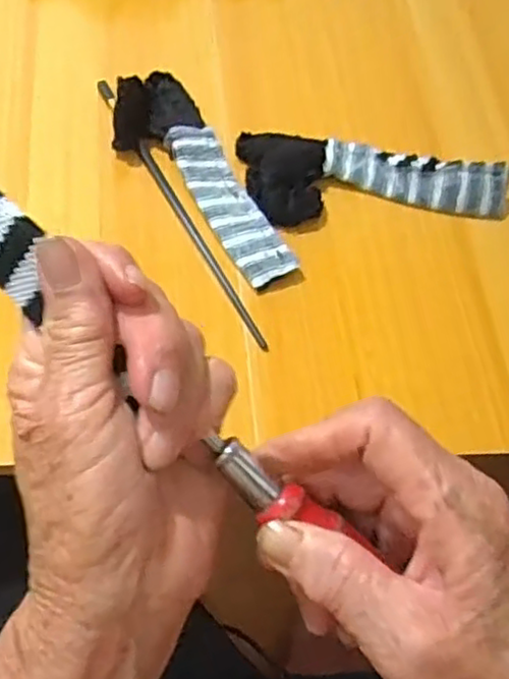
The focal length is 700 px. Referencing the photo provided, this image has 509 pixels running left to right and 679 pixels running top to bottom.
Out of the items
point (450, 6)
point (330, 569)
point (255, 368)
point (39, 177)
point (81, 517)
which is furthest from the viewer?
point (450, 6)

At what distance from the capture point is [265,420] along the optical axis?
15.63 inches

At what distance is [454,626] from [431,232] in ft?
1.072

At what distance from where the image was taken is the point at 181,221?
1.513 ft

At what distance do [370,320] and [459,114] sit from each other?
216 mm

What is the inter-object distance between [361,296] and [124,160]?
0.185 metres

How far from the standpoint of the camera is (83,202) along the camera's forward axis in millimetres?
460

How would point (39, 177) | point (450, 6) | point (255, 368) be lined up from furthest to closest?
point (450, 6) → point (39, 177) → point (255, 368)

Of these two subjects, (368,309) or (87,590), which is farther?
(368,309)

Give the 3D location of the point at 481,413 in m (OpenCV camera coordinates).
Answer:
(0.134, 0.045, 0.424)

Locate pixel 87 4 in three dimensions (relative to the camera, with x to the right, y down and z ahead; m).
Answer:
(-0.131, -0.260, 0.558)

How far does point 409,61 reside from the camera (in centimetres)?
59.0

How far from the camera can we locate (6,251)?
0.725 ft

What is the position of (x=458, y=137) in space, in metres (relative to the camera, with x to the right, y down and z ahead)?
(0.151, -0.149, 0.548)

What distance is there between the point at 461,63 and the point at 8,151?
365 millimetres

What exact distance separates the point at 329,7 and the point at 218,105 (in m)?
0.163

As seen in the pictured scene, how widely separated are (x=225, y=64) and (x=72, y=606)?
447mm

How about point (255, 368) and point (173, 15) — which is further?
point (173, 15)

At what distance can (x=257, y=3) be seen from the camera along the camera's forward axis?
23.45 inches

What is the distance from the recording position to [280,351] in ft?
1.393

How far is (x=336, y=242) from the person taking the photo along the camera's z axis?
0.470 m

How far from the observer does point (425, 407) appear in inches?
16.61

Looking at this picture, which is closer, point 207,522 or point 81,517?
point 81,517
